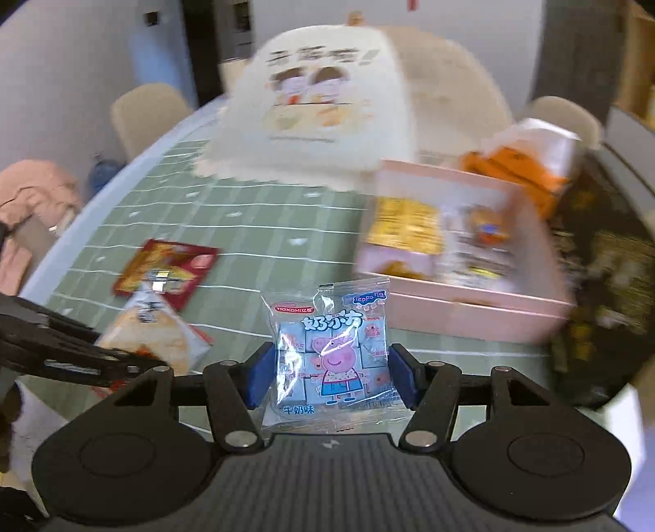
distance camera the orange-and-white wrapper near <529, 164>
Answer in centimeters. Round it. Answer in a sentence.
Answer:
From where the picture was taken, the orange-and-white wrapper near <529, 164> is about 33 centimeters away.
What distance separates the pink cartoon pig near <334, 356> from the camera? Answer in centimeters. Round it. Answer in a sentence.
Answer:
The camera sees the pink cartoon pig near <334, 356> at a depth of 13 centimeters.
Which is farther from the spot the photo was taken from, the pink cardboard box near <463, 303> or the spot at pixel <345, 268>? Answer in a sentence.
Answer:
Of the pink cardboard box near <463, 303> and the spot at pixel <345, 268>, the more distant from the viewpoint is the spot at pixel <345, 268>.
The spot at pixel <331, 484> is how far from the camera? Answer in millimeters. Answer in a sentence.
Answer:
The spot at pixel <331, 484> is at a depth of 42 millimeters.
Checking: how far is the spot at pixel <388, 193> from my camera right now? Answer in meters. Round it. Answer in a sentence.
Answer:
The camera is separated from the spot at pixel <388, 193> by 0.38 meters.
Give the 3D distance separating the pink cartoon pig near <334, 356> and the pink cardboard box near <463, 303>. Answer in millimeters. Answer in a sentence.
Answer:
The actual distance between the pink cartoon pig near <334, 356> and the pink cardboard box near <463, 303> is close to 143 millimeters.
